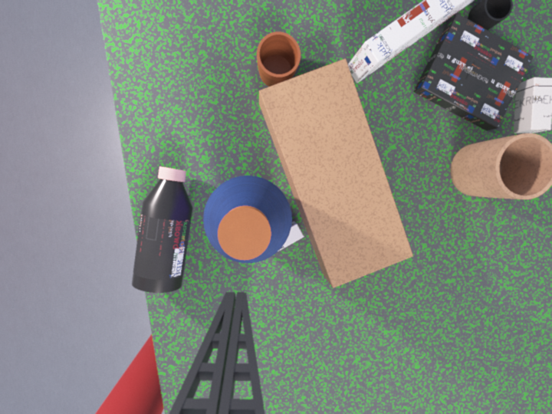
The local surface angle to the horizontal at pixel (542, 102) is 0 degrees.
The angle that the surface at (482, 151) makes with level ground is 89 degrees.
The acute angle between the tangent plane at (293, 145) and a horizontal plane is 0 degrees.
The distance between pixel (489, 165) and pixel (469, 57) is 14.5cm.
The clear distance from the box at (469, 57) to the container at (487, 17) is 0.6cm.
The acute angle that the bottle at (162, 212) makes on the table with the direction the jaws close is 81 degrees.
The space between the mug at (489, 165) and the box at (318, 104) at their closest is 10.5cm.
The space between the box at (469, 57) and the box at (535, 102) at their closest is 0.8cm.
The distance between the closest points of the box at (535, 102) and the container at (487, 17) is 8.0cm.
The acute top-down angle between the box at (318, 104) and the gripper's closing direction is 69 degrees.
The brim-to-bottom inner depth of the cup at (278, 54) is 4.6cm.
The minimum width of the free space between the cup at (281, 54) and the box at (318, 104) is 0.6cm.
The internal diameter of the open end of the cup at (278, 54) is 4.2cm.
